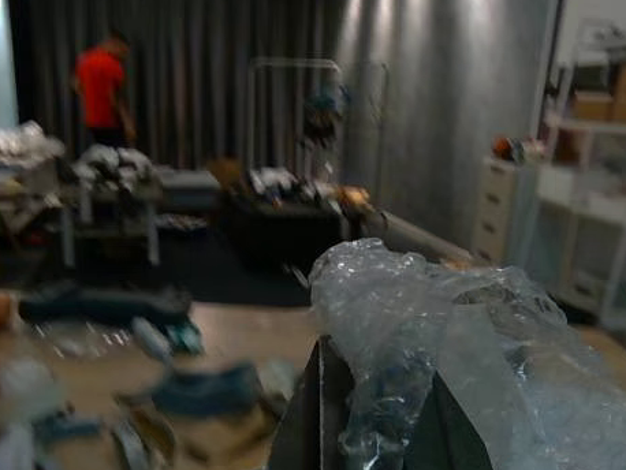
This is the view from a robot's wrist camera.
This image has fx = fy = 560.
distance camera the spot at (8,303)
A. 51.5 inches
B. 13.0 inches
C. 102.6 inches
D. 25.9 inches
D. 25.9 inches

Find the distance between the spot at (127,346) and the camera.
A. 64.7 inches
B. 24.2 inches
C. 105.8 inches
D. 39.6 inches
B. 24.2 inches

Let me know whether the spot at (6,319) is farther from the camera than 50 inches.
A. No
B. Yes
A. No

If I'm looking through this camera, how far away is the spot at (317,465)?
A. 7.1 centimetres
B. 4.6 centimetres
A. 7.1 centimetres

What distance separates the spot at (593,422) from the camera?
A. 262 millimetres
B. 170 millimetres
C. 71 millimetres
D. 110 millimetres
D. 110 millimetres

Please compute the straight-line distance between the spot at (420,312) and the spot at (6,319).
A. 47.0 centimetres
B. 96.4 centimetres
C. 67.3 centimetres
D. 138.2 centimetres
C. 67.3 centimetres

